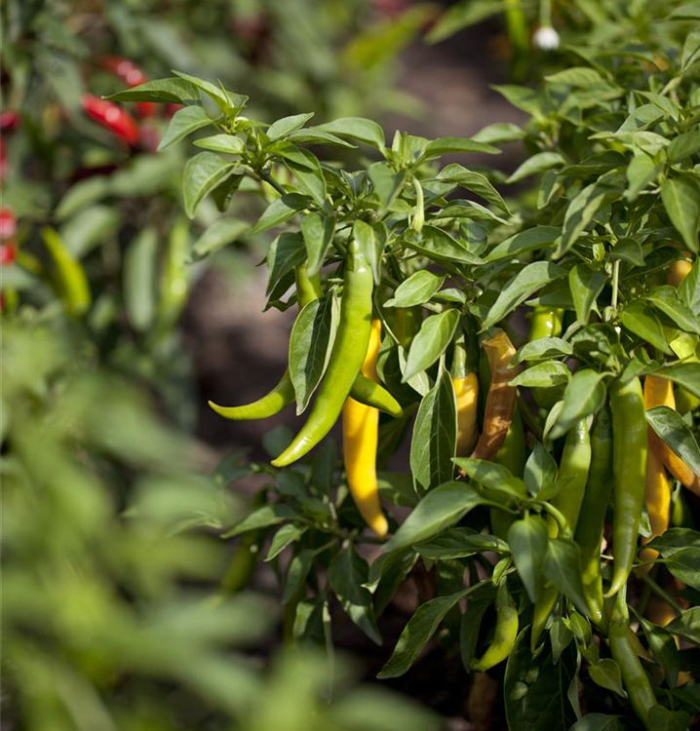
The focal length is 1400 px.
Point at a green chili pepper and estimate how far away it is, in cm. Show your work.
Location: (567, 509)
Opposite edges: (534, 647), (585, 419)
Size in the image = sqrt((585 - 534)^2 + (647 - 419)^2) = 234 px
True size: about 11.9 cm
Distance = focal length * true size / size in the image = 1400 * 11.9 / 234 = 71.2 cm
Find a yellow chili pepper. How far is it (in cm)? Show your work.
Location: (364, 444)
Opposite edges: (373, 322), (379, 536)
Size in the image = sqrt((379 - 373)^2 + (536 - 322)^2) = 214 px
True size: about 12.0 cm
Distance = focal length * true size / size in the image = 1400 * 12.0 / 214 = 78.5 cm
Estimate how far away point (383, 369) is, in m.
0.785
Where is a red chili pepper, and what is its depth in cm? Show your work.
Location: (111, 118)
Opposite edges: (83, 96), (138, 137)
Size in the image = sqrt((138 - 83)^2 + (137 - 96)^2) = 69 px
True size: about 6.5 cm
Distance = focal length * true size / size in the image = 1400 * 6.5 / 69 = 131.9 cm
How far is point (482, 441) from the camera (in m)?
0.773
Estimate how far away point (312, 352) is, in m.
0.735
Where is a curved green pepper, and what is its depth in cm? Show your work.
Location: (338, 357)
Opposite edges: (295, 460), (358, 244)
Size in the image = sqrt((358 - 295)^2 + (460 - 244)^2) = 225 px
True size: about 11.7 cm
Distance = focal length * true size / size in the image = 1400 * 11.7 / 225 = 72.8 cm
